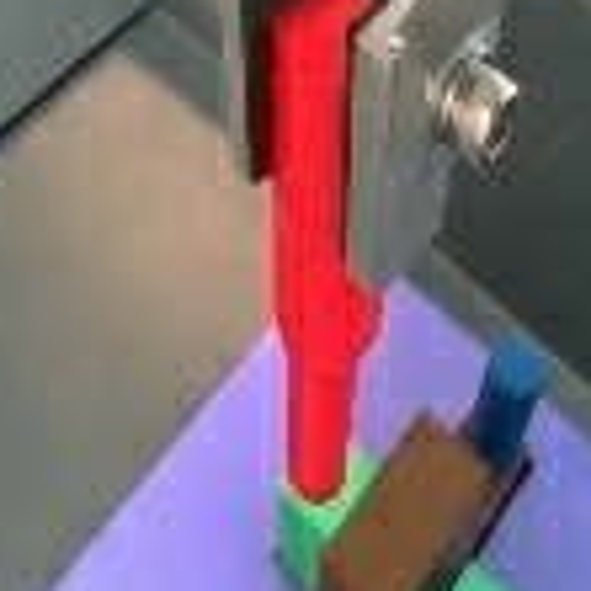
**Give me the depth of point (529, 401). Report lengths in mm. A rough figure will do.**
330 millimeters.

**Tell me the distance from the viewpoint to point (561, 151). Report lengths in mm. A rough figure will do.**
427 millimeters.

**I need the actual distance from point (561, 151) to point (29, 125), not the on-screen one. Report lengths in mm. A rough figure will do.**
334 millimeters.

